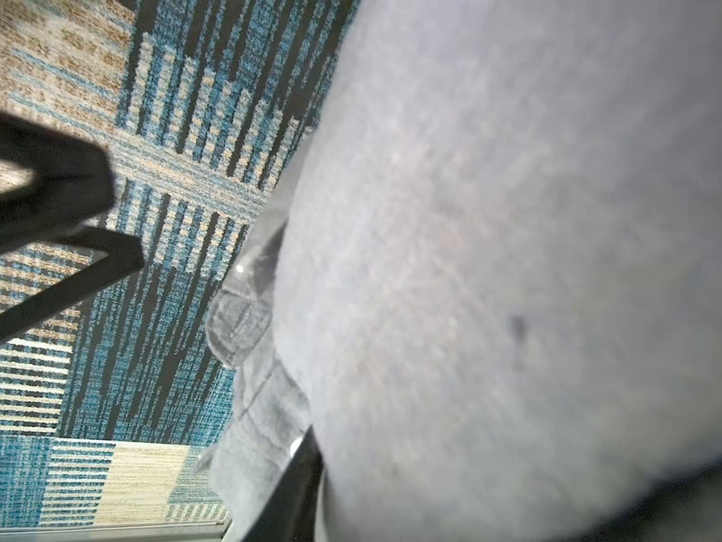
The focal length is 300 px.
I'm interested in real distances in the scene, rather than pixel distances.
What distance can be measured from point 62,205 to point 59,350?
1.190 ft

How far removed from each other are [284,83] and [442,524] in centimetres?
28.0

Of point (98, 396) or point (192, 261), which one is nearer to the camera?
point (192, 261)

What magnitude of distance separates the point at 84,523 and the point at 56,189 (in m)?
0.620

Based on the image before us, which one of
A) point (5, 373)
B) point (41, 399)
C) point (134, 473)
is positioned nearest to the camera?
point (5, 373)

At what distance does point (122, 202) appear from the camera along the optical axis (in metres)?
0.265

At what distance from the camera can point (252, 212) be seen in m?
0.294

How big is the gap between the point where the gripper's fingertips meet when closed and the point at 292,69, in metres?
0.258

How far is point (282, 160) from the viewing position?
0.277 m

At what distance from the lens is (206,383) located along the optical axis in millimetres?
383

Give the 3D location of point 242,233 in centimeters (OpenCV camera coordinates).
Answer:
(-11.6, -3.5, 30.2)

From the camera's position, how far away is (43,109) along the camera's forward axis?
223 mm

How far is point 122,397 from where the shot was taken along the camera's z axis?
14.30 inches

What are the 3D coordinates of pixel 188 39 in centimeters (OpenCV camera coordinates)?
(-12.6, -15.9, 22.2)

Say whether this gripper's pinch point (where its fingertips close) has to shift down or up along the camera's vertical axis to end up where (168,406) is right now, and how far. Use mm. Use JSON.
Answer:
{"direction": "down", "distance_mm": 109}

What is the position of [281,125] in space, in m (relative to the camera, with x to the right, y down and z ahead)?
(-0.068, -0.118, 0.263)

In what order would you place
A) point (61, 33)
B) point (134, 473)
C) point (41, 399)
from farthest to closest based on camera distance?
1. point (134, 473)
2. point (41, 399)
3. point (61, 33)

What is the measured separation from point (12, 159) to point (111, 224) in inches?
9.90

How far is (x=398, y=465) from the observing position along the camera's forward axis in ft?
0.205

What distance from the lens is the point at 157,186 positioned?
0.869ft

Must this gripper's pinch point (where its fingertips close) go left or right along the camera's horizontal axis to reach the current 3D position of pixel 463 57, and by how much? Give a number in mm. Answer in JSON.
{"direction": "right", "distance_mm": 17}

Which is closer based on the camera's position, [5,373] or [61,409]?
[5,373]

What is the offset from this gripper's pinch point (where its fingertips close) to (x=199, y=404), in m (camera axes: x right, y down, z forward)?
(-0.209, 0.111, 0.302)

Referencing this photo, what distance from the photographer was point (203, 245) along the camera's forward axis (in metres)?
0.299

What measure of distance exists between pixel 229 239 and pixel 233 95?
0.120m

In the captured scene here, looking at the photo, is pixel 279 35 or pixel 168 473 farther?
pixel 168 473

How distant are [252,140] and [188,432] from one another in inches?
14.55
